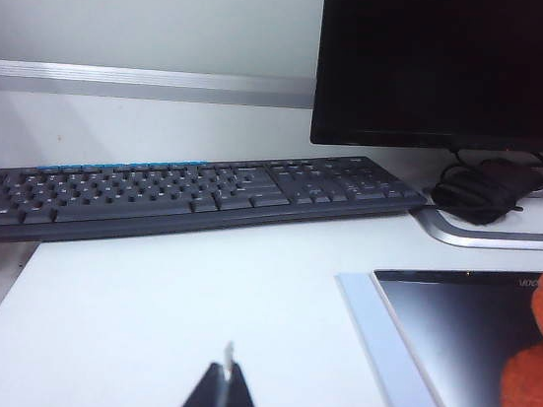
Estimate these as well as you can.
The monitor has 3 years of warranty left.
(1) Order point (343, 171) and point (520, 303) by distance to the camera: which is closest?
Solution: point (520, 303)
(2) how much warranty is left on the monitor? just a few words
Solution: 3 years
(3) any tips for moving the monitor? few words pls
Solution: Hold the frame, don't press the screen.
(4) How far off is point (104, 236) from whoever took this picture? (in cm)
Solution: 38.6cm
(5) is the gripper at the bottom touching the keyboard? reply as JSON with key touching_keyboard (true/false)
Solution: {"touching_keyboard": false}
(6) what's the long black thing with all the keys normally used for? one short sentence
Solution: It's used for typing text and commands into a computer.
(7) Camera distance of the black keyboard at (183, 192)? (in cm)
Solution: 44.0cm
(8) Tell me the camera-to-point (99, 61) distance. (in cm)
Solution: 56.1cm
